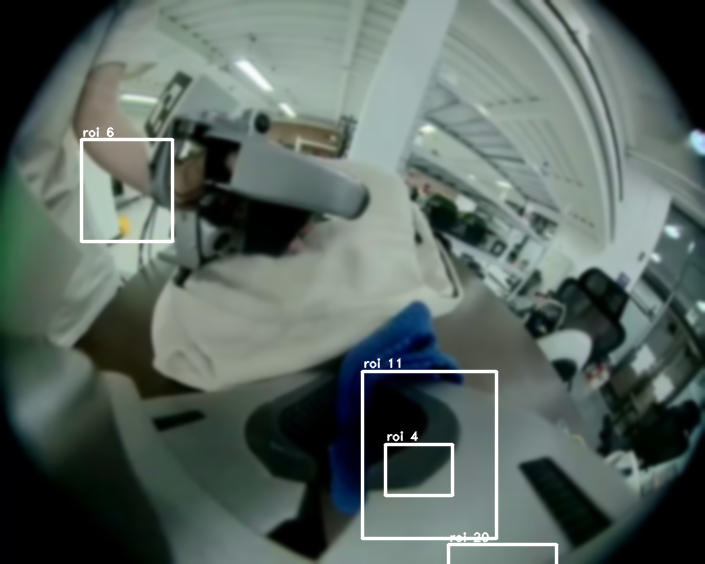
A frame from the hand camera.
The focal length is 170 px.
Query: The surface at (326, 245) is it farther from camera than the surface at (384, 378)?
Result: yes
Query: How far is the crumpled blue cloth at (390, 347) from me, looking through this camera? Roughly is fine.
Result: 3 in
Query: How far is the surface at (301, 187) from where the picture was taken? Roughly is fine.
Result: 3 in
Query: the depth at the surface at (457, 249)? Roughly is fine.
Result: 44 in
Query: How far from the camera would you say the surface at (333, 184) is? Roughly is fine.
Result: 3 in
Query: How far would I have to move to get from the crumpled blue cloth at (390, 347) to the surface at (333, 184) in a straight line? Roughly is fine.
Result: 4 in
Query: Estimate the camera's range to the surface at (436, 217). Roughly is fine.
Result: 44 in
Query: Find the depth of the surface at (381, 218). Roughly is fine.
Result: 8 in
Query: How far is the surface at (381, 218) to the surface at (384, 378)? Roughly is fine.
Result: 7 in
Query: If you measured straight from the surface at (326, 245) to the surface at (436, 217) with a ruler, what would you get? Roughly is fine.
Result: 49 in
